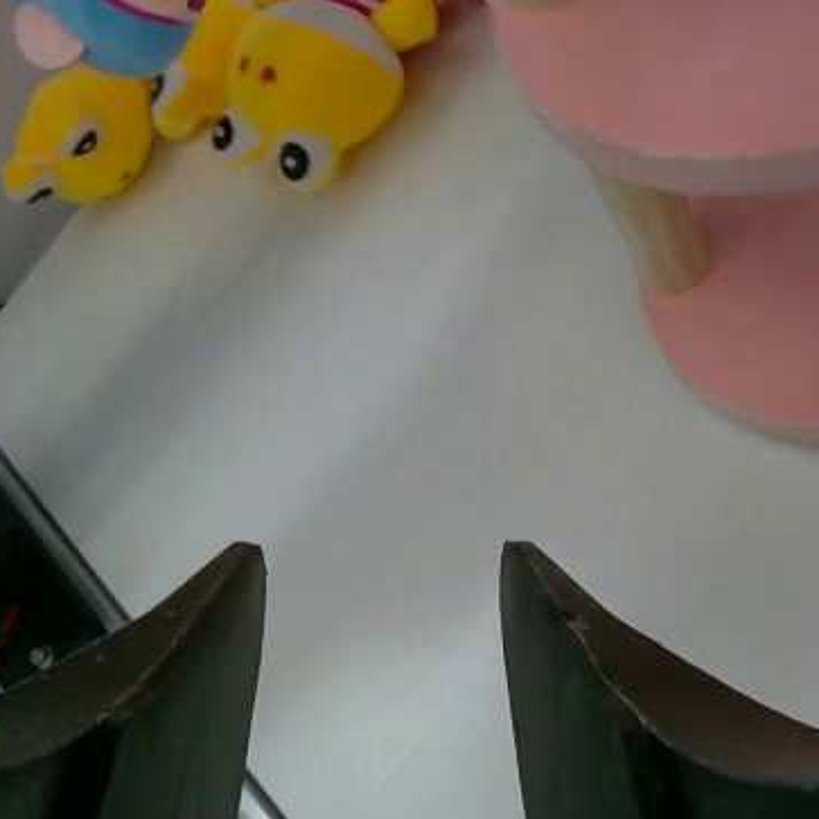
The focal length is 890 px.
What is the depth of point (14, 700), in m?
0.08
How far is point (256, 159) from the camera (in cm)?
58.4
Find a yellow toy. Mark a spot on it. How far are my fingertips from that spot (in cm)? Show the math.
Where the fingertips would meet: at (381, 558), depth ≈ 14.9 cm
Yellow toy: at (84, 136), depth ≈ 63.3 cm
Forward = object depth − fingertip depth = 63.3 − 14.9 = 48.4 cm
Right of the fingertips ≈ -22.6 cm
Down from the fingertips ≈ -23.8 cm
Distance = √(forward² + right² + down²) = √(48.4² + (-22.6)² + (-23.8)²) = 58.5 cm
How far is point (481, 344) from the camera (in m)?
0.47
